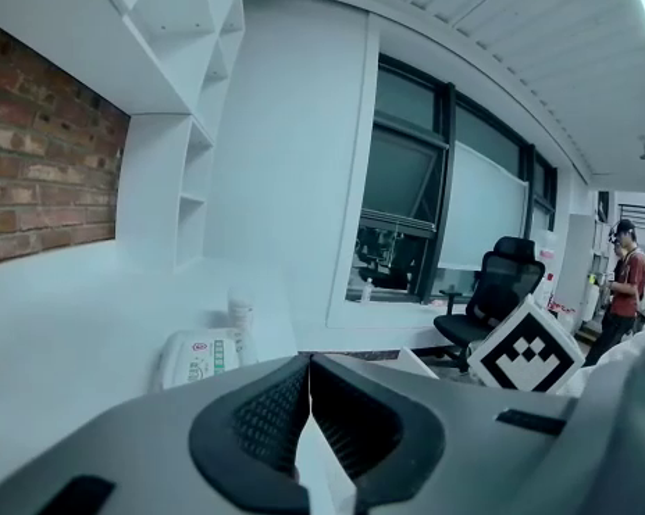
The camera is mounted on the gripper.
Q1. Which object, the surface at (495, 196) or the pack at (205, 356), has more distance to the camera? Tell me briefly.
A1. the surface at (495, 196)

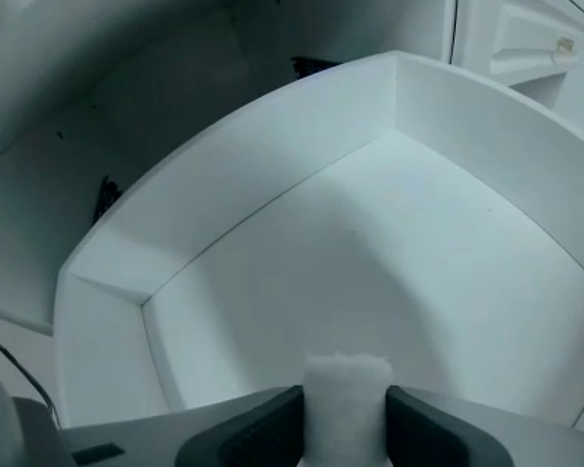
Q2. Which object, the surface at (458, 413) or the surface at (344, 403), has more distance to the camera? Tell me briefly.
A2. the surface at (344, 403)

